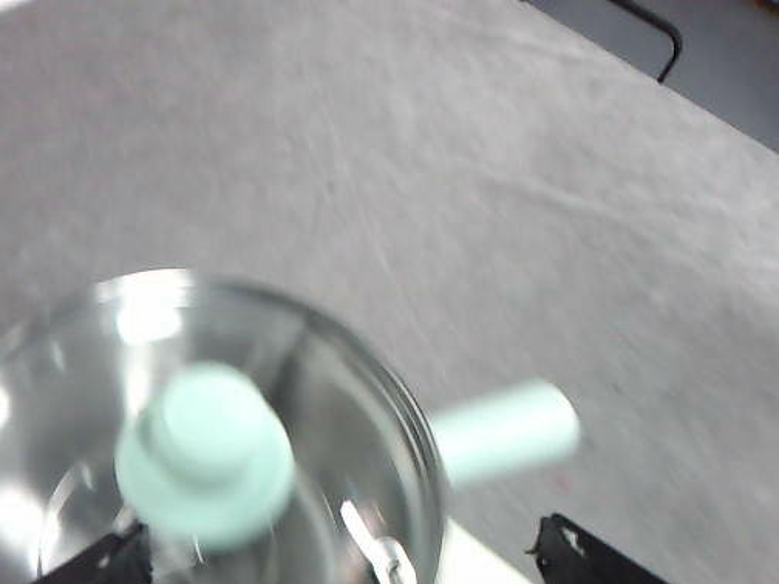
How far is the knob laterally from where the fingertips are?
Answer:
Left: 3.7 cm.
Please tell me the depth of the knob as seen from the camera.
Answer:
18.2 cm.
